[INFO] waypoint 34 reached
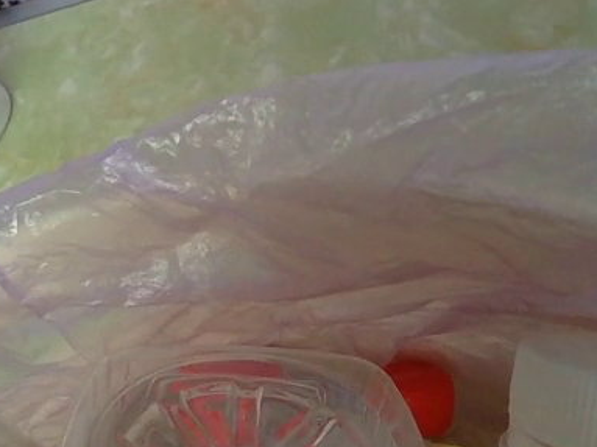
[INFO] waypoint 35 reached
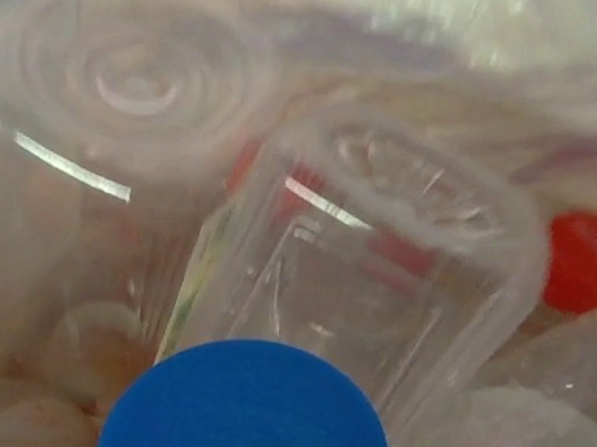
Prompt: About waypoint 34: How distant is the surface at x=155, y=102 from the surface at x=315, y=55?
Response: roughly 13.1 cm

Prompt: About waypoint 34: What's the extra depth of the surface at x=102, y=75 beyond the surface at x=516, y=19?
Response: My estimate is 8.4 cm.

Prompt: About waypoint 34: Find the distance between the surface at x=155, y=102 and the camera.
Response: About 47.9 cm.

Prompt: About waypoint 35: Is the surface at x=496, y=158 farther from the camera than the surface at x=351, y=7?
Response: yes

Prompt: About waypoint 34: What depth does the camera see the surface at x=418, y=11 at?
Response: It's 44.0 cm away.

